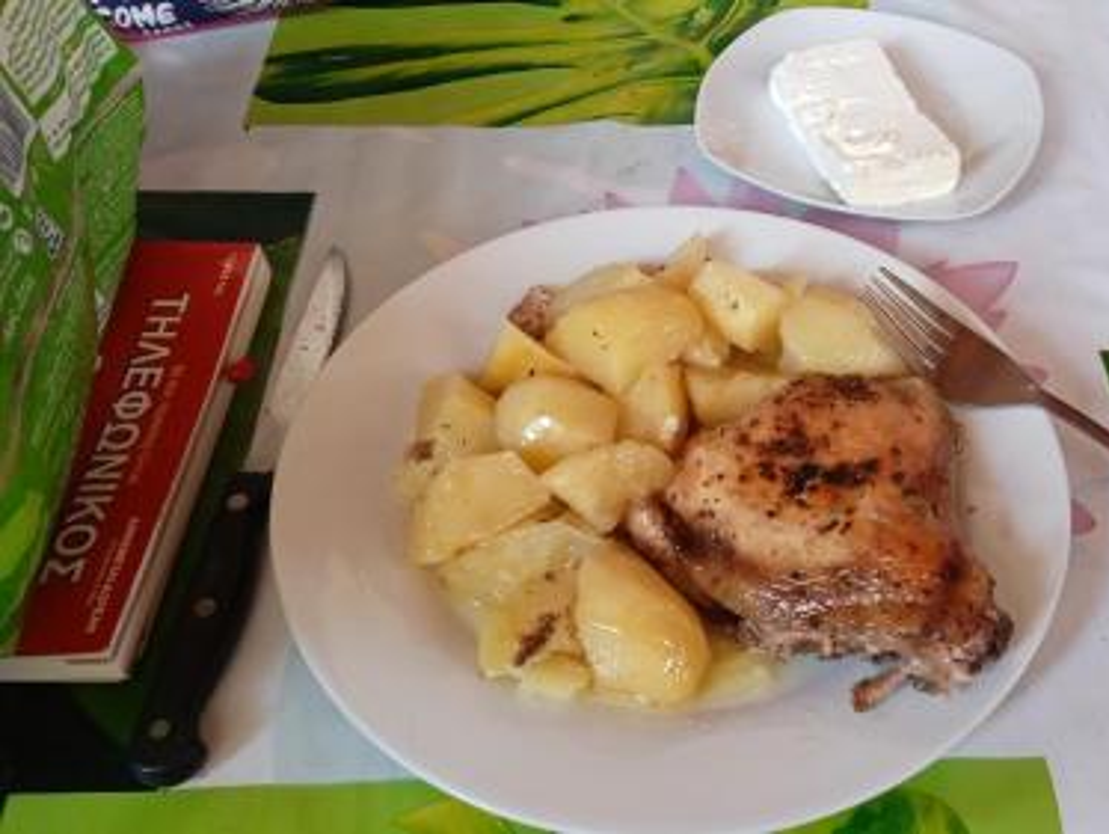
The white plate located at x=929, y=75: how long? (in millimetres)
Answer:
Roughly 138 millimetres
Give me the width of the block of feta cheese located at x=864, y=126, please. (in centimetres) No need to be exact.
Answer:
Roughly 5 centimetres
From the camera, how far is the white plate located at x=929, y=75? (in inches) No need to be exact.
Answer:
Roughly 31 inches
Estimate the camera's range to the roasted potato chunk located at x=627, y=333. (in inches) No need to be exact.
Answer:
Roughly 25 inches
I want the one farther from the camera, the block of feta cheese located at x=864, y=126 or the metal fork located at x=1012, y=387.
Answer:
The block of feta cheese
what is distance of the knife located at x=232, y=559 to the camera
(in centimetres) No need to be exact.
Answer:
Roughly 61 centimetres
